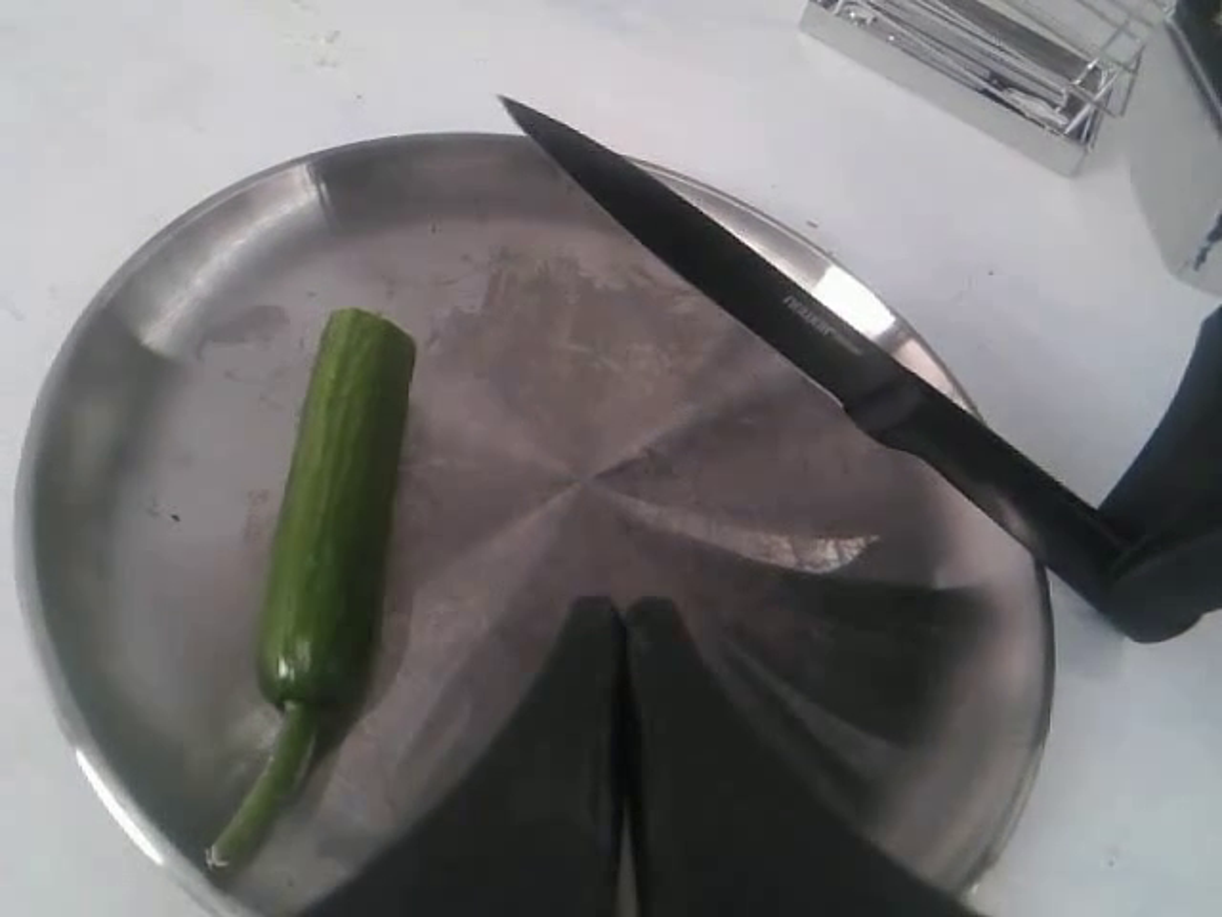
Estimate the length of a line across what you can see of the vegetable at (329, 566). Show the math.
True size ~ 12.0 cm
Edge pixels: (276, 819), (382, 318)
Size in the image = sqrt((382 - 276)**2 + (819 - 318)**2) = 512 px
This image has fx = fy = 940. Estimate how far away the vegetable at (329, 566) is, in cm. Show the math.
Distance = focal length * true size / size in the image = 940 * 12.0 / 512 = 22.0 cm
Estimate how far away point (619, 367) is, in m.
0.28
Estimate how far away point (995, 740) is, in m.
0.23
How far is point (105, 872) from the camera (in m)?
0.17
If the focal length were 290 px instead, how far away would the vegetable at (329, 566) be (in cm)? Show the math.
Distance = focal length * true size / size in the image = 290 * 12.0 / 512 = 6.8 cm
